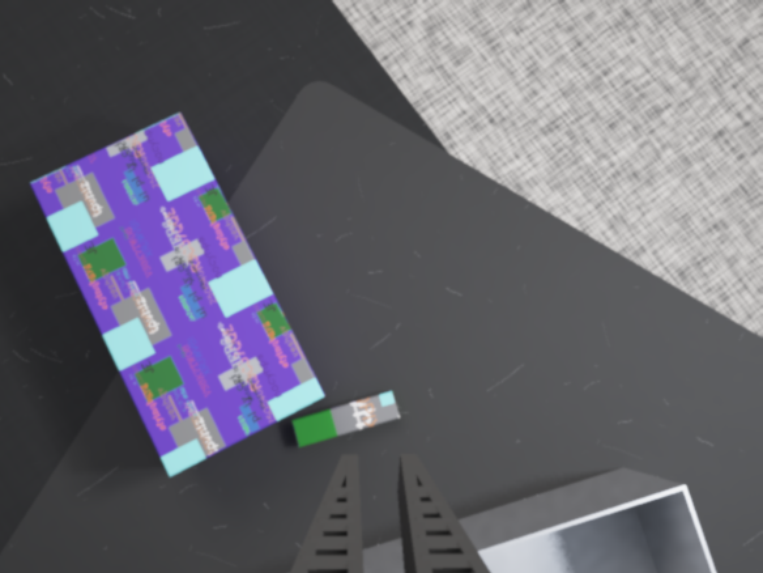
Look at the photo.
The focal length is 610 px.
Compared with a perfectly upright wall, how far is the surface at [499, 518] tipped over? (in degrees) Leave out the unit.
0

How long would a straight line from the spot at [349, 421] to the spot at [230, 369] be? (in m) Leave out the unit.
0.085

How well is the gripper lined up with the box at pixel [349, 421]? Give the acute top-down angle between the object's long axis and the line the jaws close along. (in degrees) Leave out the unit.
15

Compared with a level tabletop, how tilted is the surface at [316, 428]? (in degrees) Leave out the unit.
0

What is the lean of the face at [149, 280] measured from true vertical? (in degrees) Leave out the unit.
90

